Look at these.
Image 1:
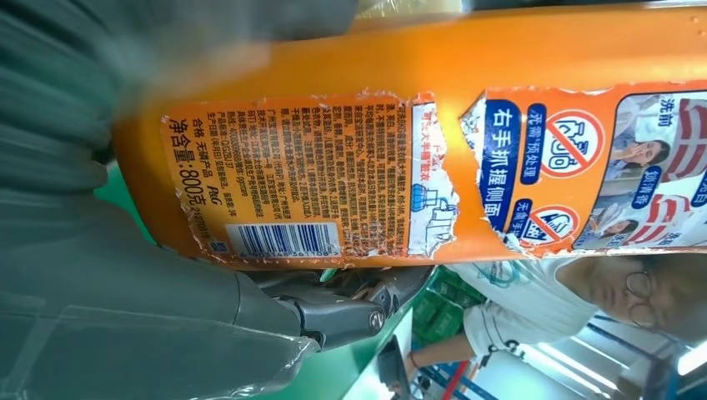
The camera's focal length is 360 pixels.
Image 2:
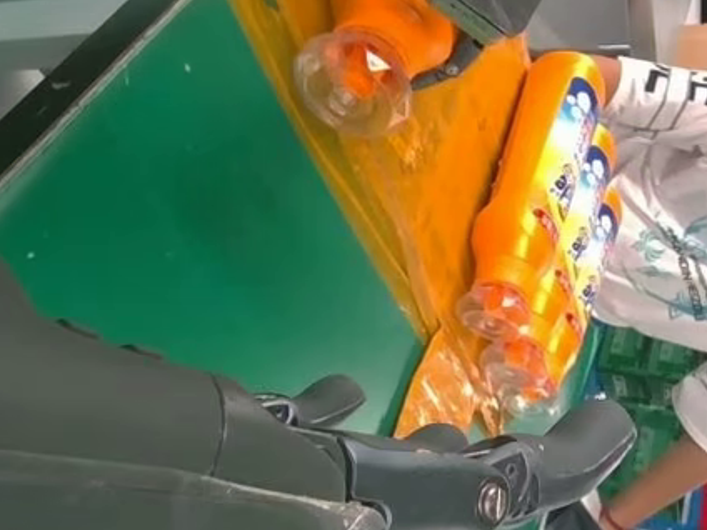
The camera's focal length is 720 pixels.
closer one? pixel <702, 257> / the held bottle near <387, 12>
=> Between pixel <702, 257> and the held bottle near <387, 12>, the lens is nearest to the held bottle near <387, 12>.
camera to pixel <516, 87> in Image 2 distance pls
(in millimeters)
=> The picture puts pixel <516, 87> in Image 2 at a depth of 669mm.
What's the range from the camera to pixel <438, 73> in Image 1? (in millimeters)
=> Relative to the camera, pixel <438, 73> in Image 1 sits at a depth of 85mm.
